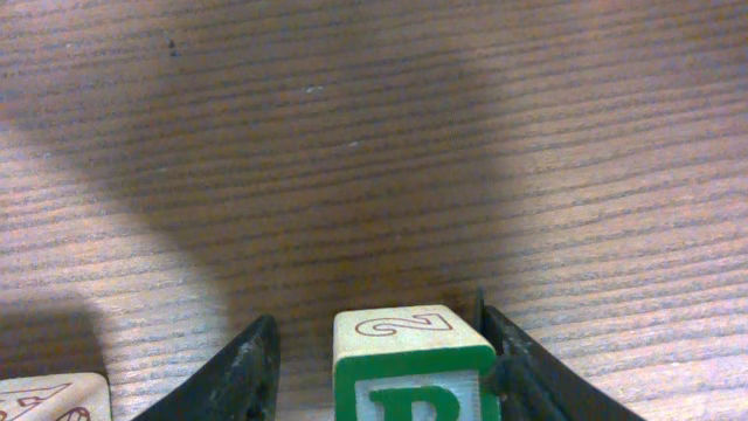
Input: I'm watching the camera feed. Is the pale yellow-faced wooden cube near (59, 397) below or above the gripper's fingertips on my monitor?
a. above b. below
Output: b.
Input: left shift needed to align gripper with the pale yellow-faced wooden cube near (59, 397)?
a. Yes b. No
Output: a.
